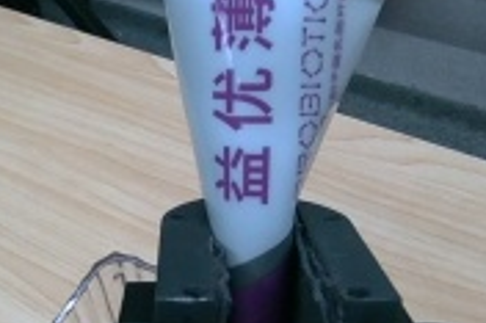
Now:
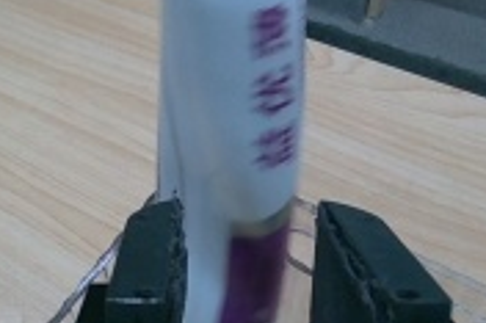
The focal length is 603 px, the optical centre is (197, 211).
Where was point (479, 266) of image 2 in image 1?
[428, 312]
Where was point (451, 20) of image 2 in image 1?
[424, 50]
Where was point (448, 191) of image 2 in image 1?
[399, 238]
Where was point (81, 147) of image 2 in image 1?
[47, 206]
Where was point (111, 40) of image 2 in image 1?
[78, 97]
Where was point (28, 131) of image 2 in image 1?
out of view
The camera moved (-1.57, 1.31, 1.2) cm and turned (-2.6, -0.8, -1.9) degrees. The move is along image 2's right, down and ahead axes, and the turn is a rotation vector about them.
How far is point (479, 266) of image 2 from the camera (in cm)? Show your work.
Same point in image 1: (428, 312)
Lens distortion: small
Corrected for the turn = (428, 312) rotated by (2.6, 0.8, 1.9) degrees = (433, 292)
Shift in x = 433 - 479 = -46 px
Pixels from centre = 433 - 197 = 236 px
Depth = (focal length * move right - pixels from centre * move ahead) / shift = (603 * (-1.57) - 236 * 1.2) / (-46) = (-946.71 - 283.2) / (-46) = -1229.91 / (-46) = 26.7 cm
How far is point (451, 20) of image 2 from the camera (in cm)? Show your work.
Same point in image 1: (424, 50)
Lens distortion: small
Corrected for the turn = (424, 50) rotated by (2.6, 0.8, 1.9) degrees = (442, 27)
Shift in x = 442 - 451 = -9 px, too small to triangulate
Estimated depth ~ 139.9 cm
